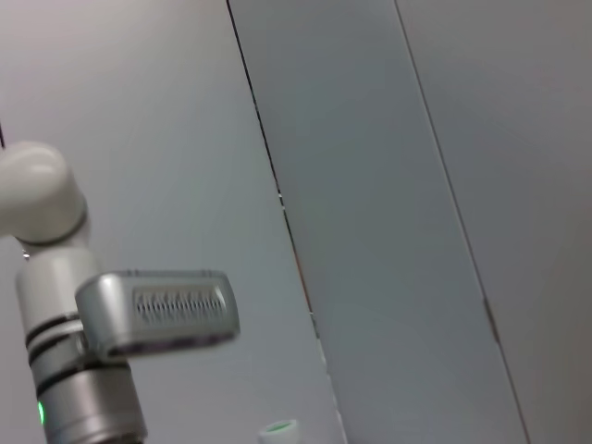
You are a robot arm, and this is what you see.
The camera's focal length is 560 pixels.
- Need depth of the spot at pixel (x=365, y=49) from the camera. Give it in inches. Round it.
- 27 in
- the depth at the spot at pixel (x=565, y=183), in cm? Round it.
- 50 cm
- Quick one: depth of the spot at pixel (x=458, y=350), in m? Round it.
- 0.65 m
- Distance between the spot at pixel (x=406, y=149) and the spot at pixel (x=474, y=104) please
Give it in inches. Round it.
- 5 in
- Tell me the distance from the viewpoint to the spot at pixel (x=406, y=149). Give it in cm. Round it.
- 66 cm
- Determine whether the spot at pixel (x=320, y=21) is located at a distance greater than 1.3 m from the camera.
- No
